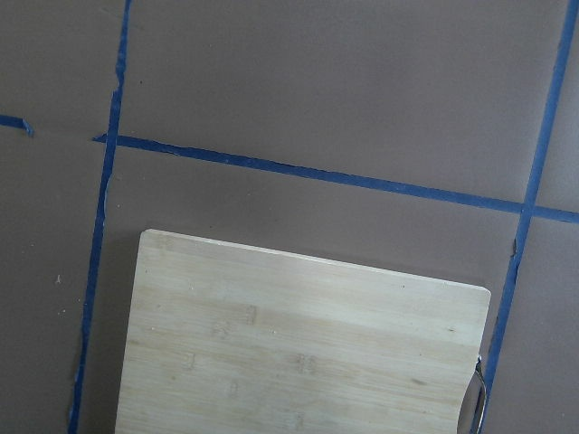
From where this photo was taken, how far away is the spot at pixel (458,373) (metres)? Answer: The depth is 0.394 m.
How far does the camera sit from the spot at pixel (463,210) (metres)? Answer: Its depth is about 0.395 m.
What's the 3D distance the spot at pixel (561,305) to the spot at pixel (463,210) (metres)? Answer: roughly 0.132 m
